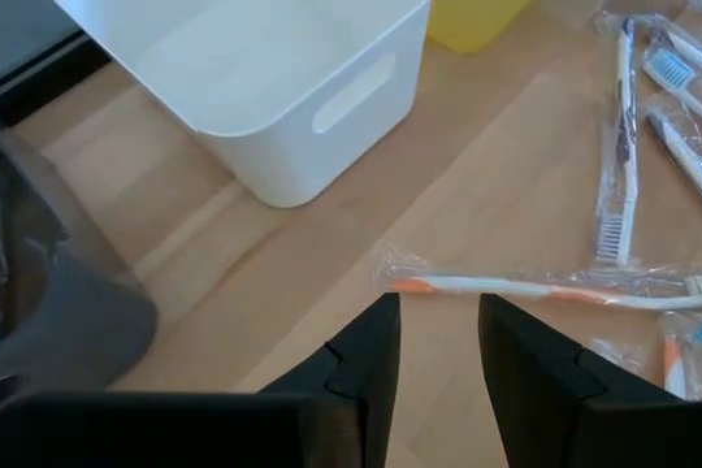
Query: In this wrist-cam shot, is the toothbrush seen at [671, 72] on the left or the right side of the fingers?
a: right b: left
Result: a: right
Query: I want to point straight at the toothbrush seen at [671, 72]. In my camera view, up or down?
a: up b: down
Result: a: up
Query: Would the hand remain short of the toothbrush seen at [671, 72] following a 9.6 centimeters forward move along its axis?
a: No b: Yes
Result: b: Yes
